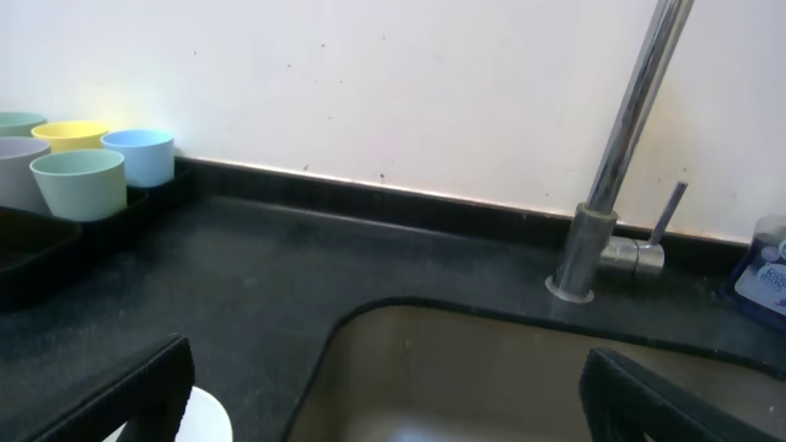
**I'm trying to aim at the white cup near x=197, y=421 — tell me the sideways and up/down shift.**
left by 119 millimetres; down by 145 millimetres

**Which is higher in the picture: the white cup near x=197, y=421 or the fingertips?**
the fingertips

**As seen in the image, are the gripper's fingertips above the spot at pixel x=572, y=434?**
yes

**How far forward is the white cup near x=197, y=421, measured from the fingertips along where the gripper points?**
about 81 millimetres

